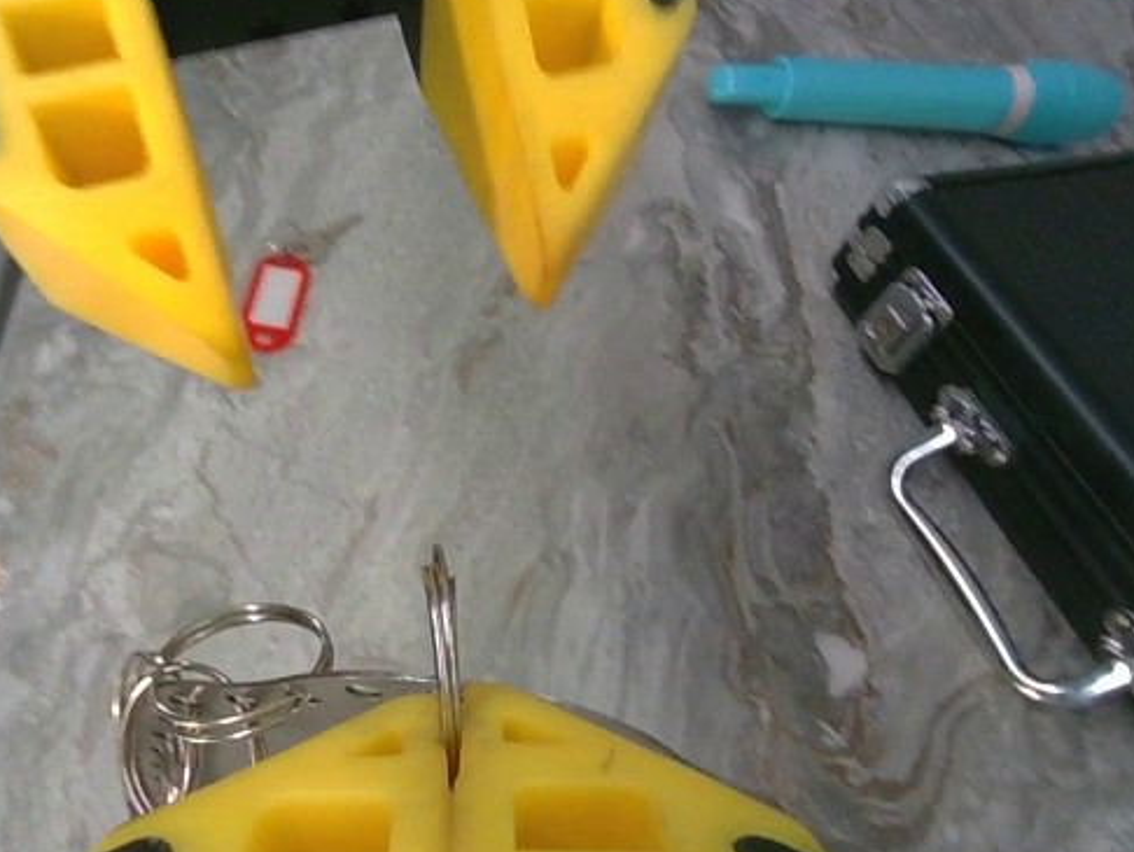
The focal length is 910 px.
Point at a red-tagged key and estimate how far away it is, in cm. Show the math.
Location: (281, 283)
Endpoints: (249, 296), (303, 311)
Size in the image = sqrt((303 - 249)^2 + (311 - 296)^2) = 56 px
True size: about 2.2 cm
Distance from the camera = focal length * true size / size in the image = 910 * 2.2 / 56 = 35.8 cm
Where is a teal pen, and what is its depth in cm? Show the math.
Location: (1037, 101)
Endpoints: (917, 128), (918, 63)
Size in the image = sqrt((918 - 917)^2 + (128 - 63)^2) = 65 px
True size: about 3.4 cm
Distance from the camera = focal length * true size / size in the image = 910 * 3.4 / 65 = 47.6 cm
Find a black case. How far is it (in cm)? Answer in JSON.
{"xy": [1027, 288], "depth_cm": 34.1}
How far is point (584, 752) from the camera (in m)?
0.076
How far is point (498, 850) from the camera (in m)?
0.063
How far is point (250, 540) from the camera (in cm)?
29.7
